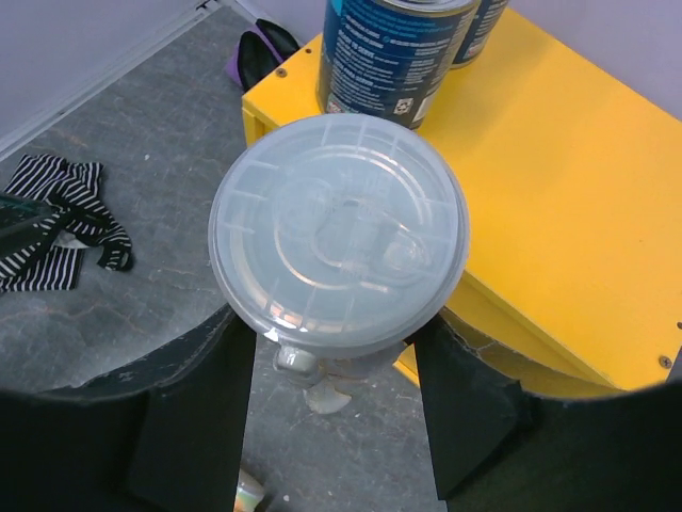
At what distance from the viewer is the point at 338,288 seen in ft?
0.333

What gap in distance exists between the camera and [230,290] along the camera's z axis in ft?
0.339

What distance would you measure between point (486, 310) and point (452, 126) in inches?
5.57

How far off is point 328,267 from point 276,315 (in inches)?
0.68

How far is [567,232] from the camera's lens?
0.296 metres

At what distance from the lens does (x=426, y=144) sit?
0.120 m

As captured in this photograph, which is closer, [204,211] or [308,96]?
[308,96]

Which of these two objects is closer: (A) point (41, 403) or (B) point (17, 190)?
(A) point (41, 403)

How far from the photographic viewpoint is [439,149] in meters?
0.306

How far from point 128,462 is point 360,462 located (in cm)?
54.5

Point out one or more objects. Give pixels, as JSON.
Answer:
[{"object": "clear plastic lid", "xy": [338, 248]}]

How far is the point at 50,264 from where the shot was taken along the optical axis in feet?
1.855

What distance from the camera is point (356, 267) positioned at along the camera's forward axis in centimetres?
10.3

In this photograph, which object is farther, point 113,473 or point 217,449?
point 217,449

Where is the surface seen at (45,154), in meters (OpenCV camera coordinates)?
(-0.457, -0.159, 0.637)

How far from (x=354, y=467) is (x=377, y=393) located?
0.327 ft

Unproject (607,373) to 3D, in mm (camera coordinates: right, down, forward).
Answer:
(171, 75, 264)

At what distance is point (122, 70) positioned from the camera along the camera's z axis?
70.8cm
